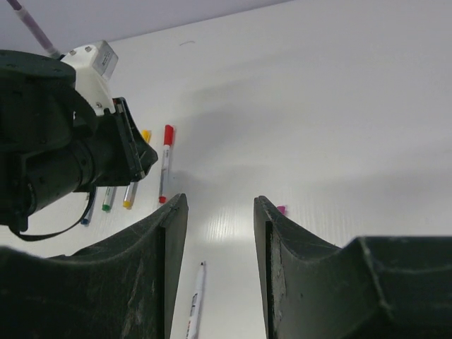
How much do the fingers need to go left or right to get in line with the red pen seen at (164, 167), in centimeters? A rough figure will do. Use signs: + is right.
Answer: -10
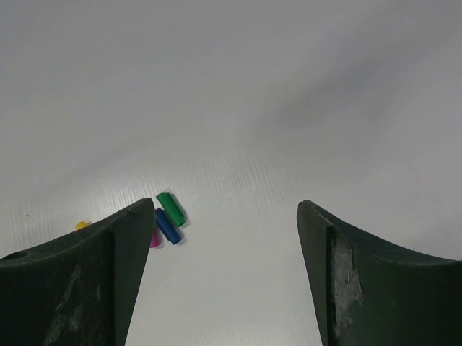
How much do the fingers need to go left or right to get in line with the green cap seen at (171, 208), in centimeters? A rough figure will do. Positive means right.
Answer: -7
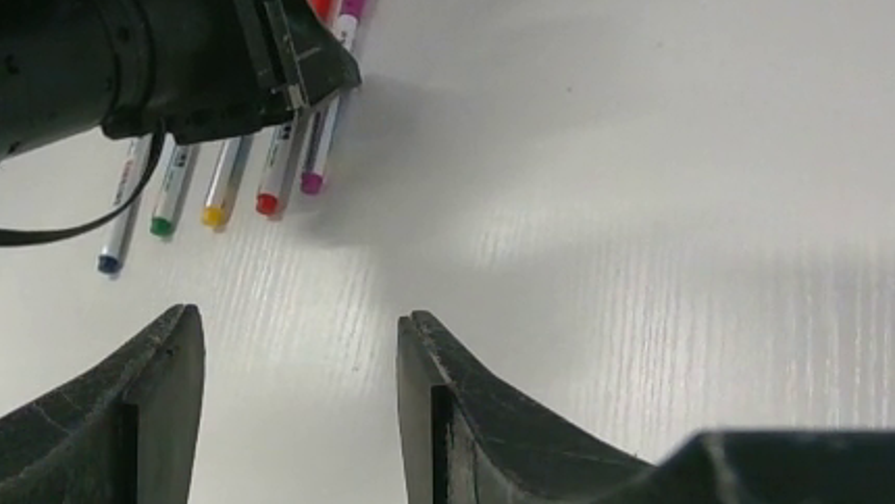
How much do the fingers need to go left or right to get in line with the blue-ended pen seen at (117, 242), in centimeters? A rough figure will do. Positive means right.
Answer: -12
